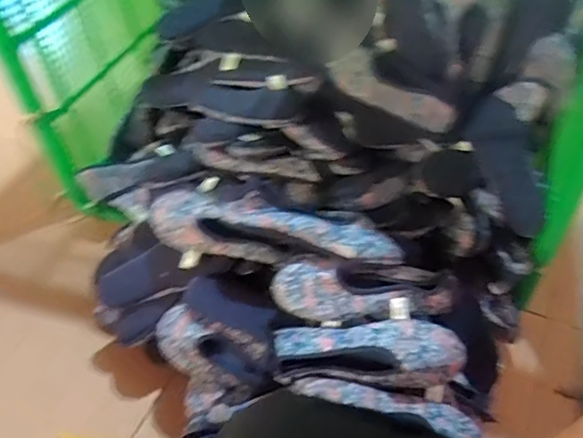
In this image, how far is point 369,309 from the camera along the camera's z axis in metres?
0.742

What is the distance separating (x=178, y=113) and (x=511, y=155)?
2.332 ft

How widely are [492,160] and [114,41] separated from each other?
889mm

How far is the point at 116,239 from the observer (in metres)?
1.037

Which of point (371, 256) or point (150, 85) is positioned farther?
point (150, 85)

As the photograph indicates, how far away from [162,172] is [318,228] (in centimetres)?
44.4

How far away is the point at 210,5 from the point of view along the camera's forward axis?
1170 millimetres

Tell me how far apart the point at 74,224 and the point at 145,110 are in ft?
1.000

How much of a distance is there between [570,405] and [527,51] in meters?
0.626

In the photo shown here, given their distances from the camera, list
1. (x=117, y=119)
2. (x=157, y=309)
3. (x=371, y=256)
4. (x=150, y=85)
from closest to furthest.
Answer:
1. (x=371, y=256)
2. (x=157, y=309)
3. (x=150, y=85)
4. (x=117, y=119)

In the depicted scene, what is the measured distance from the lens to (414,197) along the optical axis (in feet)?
3.022

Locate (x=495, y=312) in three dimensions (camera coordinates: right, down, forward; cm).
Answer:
(36.4, 16.6, 93.0)

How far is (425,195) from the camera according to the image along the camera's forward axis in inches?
36.35

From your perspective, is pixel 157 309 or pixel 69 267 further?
pixel 69 267

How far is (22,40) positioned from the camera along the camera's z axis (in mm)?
1046

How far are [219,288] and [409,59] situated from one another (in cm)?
55.3

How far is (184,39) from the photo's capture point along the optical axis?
125.1cm

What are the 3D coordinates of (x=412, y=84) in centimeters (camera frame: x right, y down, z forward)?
(23.1, -25.6, 99.8)

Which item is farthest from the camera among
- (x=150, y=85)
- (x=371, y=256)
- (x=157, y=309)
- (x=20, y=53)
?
(x=150, y=85)

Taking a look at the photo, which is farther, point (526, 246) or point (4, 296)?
point (4, 296)

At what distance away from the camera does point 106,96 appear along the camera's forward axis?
128.7 cm

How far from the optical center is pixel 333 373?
2.360 feet

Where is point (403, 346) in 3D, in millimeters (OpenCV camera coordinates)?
(148, 168, 693)
